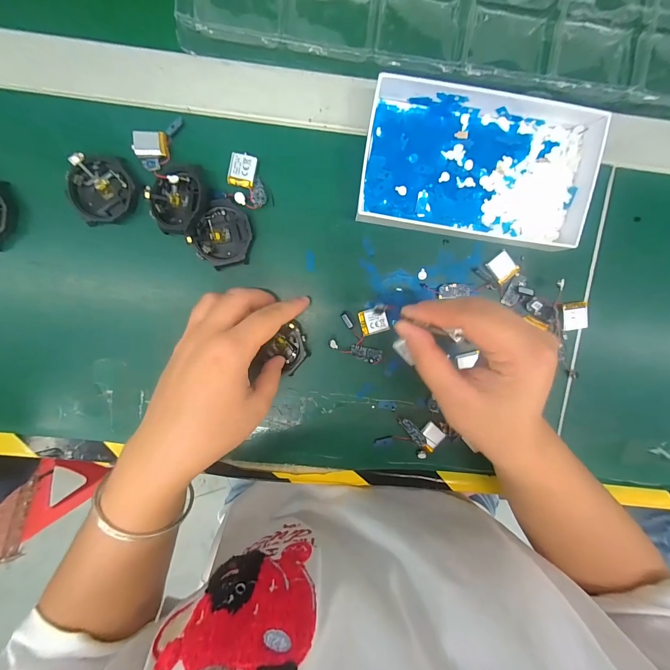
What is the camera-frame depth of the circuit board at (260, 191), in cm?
24.9
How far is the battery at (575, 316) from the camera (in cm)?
26.7
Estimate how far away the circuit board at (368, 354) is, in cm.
26.7
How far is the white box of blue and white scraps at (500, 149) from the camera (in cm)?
24.2
